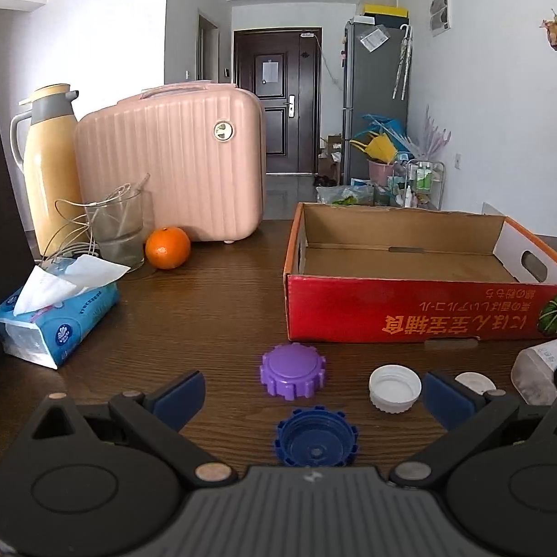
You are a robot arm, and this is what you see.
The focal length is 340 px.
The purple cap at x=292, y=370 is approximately 51 mm in width.
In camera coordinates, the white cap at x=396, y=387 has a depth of 250 mm.
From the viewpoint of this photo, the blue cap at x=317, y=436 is 216 mm away.
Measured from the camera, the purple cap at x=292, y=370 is 262 mm away.
